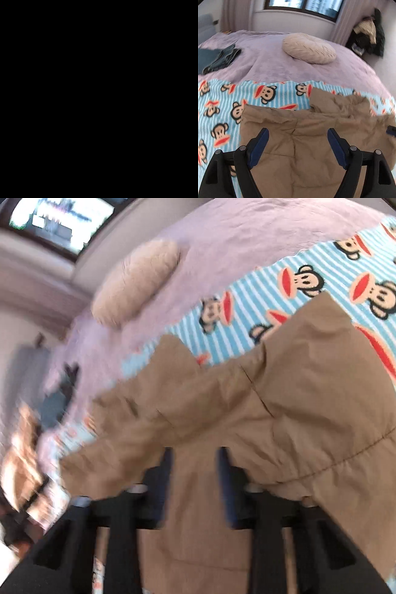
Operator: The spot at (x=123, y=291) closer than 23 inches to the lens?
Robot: Yes.
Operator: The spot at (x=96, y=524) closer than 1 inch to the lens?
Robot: No.
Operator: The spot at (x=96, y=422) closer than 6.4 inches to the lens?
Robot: No.
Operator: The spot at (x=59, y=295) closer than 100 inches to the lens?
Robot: Yes.
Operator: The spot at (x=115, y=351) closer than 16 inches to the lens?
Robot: No.
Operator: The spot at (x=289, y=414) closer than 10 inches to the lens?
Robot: Yes.
